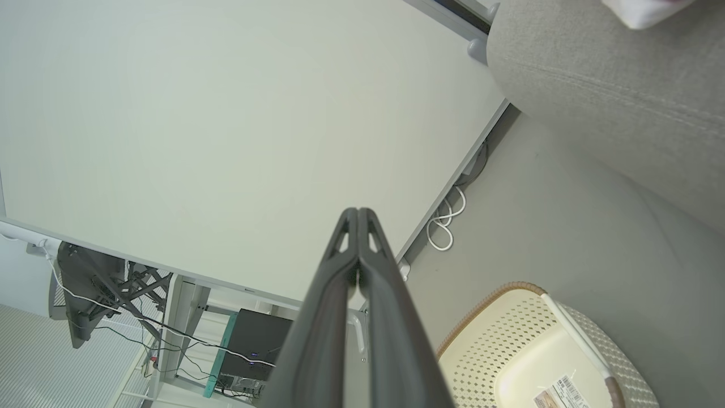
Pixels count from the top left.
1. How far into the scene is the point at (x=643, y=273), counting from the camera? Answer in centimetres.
Maybe 39.8 cm.
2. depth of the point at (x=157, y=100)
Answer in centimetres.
Roughly 63.2 cm from the viewpoint.
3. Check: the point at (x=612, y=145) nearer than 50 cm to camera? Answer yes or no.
yes
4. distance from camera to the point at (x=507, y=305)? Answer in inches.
Its depth is about 17.9 in.
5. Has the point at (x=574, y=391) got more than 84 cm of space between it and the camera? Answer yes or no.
no
